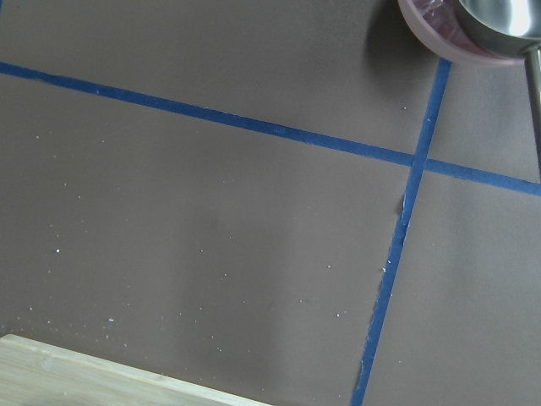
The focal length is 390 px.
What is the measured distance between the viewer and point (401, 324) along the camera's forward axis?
33.7cm

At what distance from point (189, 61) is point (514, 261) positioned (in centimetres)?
32.6

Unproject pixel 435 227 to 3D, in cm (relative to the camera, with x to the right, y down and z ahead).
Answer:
(13.9, 2.2, 33.1)

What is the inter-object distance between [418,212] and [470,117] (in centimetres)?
9.0

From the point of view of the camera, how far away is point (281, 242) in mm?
343

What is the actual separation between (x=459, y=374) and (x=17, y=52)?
0.49 metres

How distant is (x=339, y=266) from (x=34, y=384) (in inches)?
11.66

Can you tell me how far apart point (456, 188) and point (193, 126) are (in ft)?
0.76

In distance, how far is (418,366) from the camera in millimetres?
337

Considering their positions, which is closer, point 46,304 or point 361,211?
point 361,211

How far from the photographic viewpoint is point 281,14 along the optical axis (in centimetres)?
33.5

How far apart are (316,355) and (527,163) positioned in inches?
9.47

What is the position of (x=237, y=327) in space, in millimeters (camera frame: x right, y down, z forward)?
(-31, 113, 350)

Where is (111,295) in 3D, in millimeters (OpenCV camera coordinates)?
(-148, 87, 360)

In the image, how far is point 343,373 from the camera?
13.50 inches

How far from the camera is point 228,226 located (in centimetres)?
34.7

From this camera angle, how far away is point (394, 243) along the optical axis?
335mm

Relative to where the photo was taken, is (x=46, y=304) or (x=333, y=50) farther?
(x=46, y=304)

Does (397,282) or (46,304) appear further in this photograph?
(46,304)

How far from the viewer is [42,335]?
14.49 inches

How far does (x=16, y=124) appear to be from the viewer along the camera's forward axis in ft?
1.19
